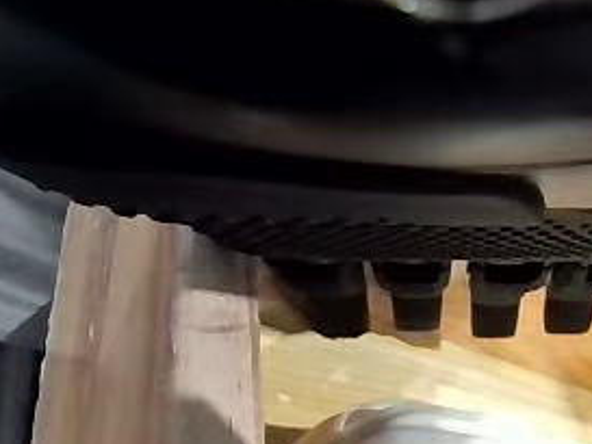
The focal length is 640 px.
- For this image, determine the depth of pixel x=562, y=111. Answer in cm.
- Pixel x=562, y=111 appears at a camera distance of 4.9 centimetres.
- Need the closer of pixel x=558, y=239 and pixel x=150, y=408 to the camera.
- From the camera's viewpoint, the closer of pixel x=558, y=239 and pixel x=150, y=408 is pixel x=558, y=239.
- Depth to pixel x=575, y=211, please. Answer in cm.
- As far as I can tell, pixel x=575, y=211 is 6.4 centimetres from the camera.
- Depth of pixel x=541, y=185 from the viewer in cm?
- Pixel x=541, y=185 lies at roughly 5.9 centimetres from the camera.
